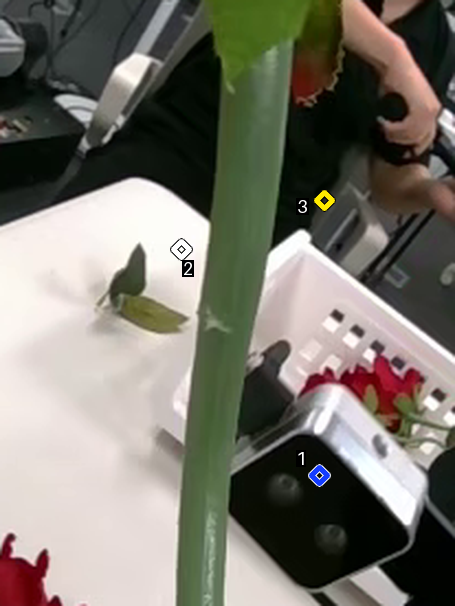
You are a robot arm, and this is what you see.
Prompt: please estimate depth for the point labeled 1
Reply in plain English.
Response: Depth: 0.21 m.

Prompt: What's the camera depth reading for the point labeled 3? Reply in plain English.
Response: It's 1.60 m away.

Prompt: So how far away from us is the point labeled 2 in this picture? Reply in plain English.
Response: Depth: 0.96 m.

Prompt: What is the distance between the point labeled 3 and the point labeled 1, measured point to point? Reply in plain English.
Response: 1.42 m or so.

